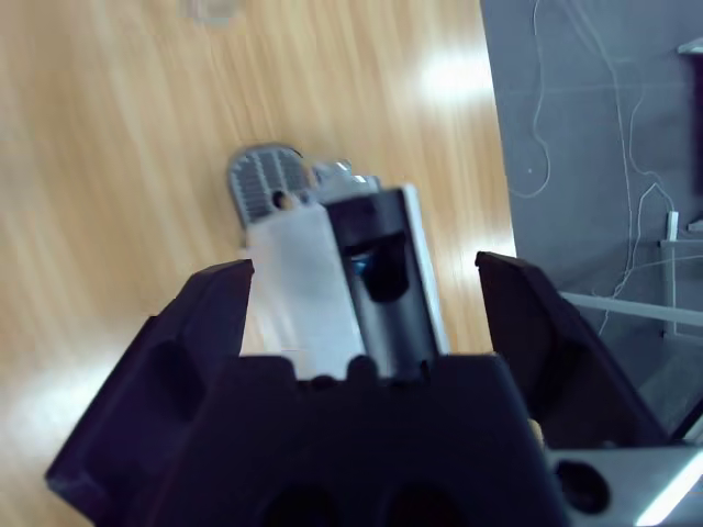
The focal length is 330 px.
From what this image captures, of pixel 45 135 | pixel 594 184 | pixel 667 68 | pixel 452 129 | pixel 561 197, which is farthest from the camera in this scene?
pixel 667 68

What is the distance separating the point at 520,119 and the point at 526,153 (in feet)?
0.536

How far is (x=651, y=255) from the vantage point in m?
2.269

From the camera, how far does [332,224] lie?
166 millimetres

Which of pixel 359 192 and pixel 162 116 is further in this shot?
pixel 162 116

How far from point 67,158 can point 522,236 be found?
1.752 m

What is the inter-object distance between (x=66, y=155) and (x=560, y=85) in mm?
2107

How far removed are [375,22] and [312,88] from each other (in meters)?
0.121

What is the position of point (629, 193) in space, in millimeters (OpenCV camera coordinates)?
(1727, -549, 2069)

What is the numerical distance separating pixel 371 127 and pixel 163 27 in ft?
0.756

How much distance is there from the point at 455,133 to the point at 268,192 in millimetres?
287

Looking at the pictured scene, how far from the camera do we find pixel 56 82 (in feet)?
0.882

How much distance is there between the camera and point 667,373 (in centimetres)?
254.6

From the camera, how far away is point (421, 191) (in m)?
0.447

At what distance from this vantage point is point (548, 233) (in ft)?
5.727

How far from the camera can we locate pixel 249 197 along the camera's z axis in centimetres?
32.6

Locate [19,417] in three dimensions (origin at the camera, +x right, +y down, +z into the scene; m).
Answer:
(-0.305, 0.124, 0.278)

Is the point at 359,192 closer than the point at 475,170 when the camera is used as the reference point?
Yes

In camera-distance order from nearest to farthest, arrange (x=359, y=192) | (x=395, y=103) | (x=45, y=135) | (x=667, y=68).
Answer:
1. (x=359, y=192)
2. (x=45, y=135)
3. (x=395, y=103)
4. (x=667, y=68)

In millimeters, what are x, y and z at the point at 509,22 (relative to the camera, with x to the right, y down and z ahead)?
(682, -1181, 1477)

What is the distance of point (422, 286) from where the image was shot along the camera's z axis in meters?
0.197

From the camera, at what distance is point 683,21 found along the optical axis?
7.357 feet

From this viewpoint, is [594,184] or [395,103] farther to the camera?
[594,184]
